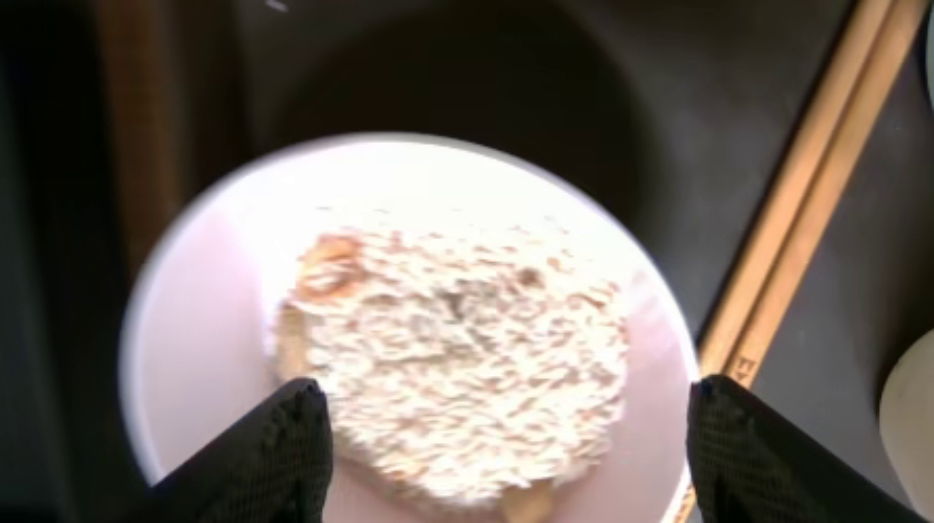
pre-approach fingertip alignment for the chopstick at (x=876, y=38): Right 3.5 inches and up 1.2 inches.
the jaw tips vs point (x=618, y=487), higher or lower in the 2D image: Higher.
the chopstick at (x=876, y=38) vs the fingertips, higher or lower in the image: Higher.
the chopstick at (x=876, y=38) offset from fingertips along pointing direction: 3.5 inches.
